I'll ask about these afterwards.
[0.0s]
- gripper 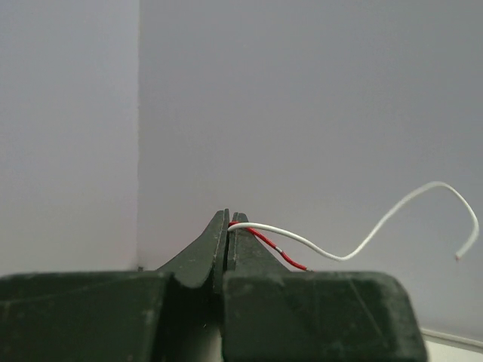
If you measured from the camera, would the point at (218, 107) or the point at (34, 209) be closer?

point at (34, 209)

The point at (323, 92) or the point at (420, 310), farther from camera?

point at (420, 310)

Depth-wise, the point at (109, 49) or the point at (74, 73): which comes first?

point at (74, 73)

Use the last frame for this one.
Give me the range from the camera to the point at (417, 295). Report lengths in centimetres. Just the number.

69.3

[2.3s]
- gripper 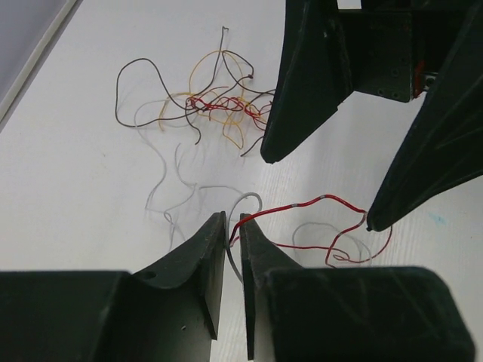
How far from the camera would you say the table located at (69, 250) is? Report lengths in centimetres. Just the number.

36.6

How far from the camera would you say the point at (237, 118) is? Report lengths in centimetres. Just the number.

40.0

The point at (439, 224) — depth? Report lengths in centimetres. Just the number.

31.2

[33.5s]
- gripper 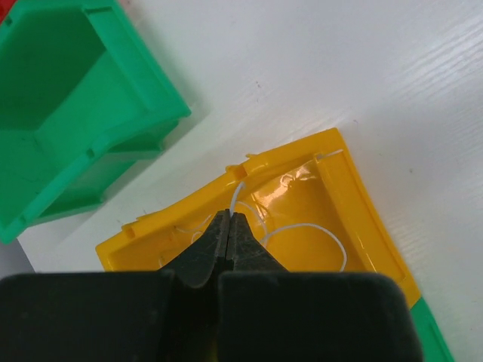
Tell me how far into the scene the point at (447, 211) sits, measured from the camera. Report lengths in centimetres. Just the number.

20.0

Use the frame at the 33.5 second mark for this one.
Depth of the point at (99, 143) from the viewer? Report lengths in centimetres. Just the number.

19.1

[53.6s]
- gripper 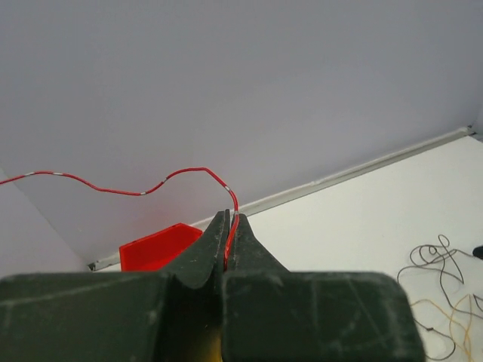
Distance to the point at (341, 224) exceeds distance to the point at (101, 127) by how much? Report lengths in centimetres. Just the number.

15.2

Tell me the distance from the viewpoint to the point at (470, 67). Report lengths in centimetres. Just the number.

75.6

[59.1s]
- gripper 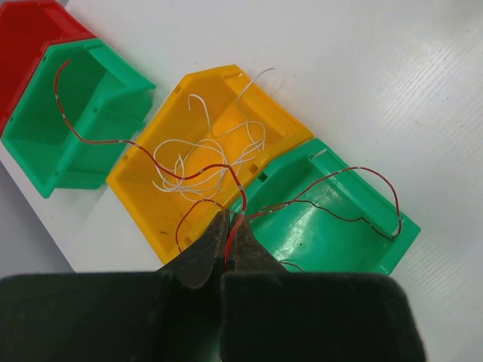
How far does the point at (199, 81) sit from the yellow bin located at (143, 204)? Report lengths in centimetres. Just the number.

13.5

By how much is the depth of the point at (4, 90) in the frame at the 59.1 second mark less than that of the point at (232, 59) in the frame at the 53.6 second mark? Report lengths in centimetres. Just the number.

10.5

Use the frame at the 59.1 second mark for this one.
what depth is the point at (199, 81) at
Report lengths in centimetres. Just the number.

28.4

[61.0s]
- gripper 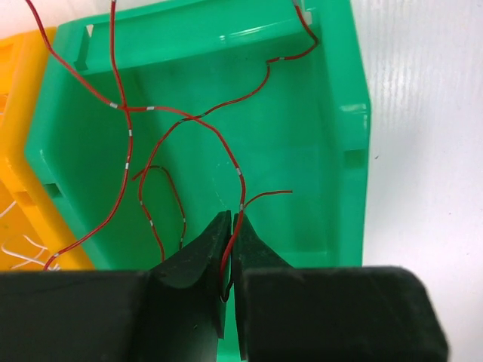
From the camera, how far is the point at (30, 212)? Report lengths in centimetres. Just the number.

11.7

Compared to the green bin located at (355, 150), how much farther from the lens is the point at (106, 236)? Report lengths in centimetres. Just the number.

4.5

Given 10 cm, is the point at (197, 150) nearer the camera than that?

No.

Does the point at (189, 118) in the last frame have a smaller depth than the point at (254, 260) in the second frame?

No.

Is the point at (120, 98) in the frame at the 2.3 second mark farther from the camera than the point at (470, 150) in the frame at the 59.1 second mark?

Yes.

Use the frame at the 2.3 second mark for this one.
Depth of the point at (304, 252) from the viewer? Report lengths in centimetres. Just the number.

32.4

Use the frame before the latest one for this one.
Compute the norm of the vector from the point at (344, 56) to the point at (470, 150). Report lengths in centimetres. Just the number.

14.6

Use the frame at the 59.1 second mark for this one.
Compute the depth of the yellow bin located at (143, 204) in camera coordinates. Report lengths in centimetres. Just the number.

30.4

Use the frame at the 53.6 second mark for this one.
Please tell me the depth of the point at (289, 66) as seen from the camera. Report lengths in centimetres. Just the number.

58.8

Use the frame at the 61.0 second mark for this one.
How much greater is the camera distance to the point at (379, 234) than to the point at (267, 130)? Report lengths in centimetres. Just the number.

3.3

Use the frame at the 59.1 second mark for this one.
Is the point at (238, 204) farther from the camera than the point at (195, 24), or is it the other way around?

point at (195, 24)

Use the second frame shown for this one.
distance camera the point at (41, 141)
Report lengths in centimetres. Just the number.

43.7

